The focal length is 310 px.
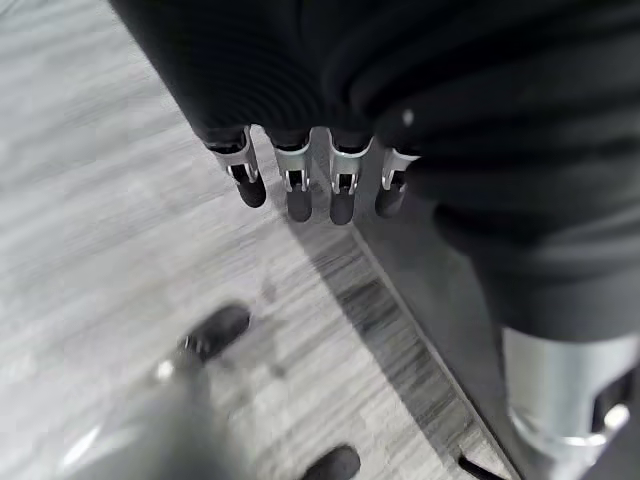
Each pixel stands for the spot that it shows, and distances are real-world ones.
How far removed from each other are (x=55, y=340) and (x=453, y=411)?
761 millimetres

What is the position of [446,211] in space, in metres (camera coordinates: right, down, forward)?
(0.026, -0.011, 0.069)

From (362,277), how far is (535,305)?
61.4cm

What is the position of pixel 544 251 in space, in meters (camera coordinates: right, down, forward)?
(0.037, -0.001, 0.055)

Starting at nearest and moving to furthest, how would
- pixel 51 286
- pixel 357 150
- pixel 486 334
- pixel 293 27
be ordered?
pixel 293 27 < pixel 357 150 < pixel 486 334 < pixel 51 286

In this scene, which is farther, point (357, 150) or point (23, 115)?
point (23, 115)

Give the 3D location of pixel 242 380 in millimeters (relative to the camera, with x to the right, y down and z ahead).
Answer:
(-158, 221, 578)

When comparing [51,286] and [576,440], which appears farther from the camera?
[51,286]

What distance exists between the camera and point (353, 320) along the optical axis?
65.1 cm

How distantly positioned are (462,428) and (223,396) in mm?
498

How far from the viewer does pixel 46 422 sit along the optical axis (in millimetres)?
506

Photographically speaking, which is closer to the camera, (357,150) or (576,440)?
(576,440)

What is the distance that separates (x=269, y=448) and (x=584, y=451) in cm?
59.9

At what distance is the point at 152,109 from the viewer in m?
0.628

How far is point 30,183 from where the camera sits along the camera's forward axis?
21.90 inches

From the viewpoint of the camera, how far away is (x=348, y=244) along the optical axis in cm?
67.7

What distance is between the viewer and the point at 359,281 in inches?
26.37

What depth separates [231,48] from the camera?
6.7cm

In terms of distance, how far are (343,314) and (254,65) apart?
1.968ft

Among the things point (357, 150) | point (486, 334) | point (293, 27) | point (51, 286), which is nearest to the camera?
point (293, 27)

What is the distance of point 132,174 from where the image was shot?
59.5 centimetres

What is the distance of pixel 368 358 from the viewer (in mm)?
646

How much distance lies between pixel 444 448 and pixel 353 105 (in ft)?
2.496
